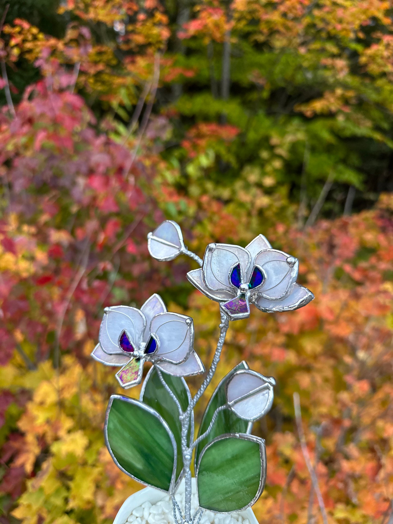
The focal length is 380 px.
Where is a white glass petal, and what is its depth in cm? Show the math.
Location: (286, 301)
Opposite edges: (257, 306), (313, 294)
Size in the image = sqrt((313 - 257)^2 + (306 - 294)^2) = 57 px
Actual size: about 3.4 cm
Distance = focal length * actual size / size in the image = 380 * 3.4 / 57 = 22.7 cm
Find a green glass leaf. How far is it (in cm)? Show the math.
Location: (167, 404)
Opposite edges: (155, 368), (178, 478)
Size in the image = sqrt((178 - 155)^2 + (478 - 368)^2) = 112 px
Actual size: about 8.9 cm
Distance = focal length * actual size / size in the image = 380 * 8.9 / 112 = 30.2 cm
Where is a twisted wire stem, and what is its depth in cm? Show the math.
Location: (188, 416)
Opposite edges: (185, 520), (221, 310)
Size in the image = sqrt((221 - 185)^2 + (520 - 310)^2) = 213 px
Actual size: about 15.6 cm
Distance = focal length * actual size / size in the image = 380 * 15.6 / 213 = 27.8 cm
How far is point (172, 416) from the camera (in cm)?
30.4
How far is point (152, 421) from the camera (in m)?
0.280
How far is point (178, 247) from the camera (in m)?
0.262
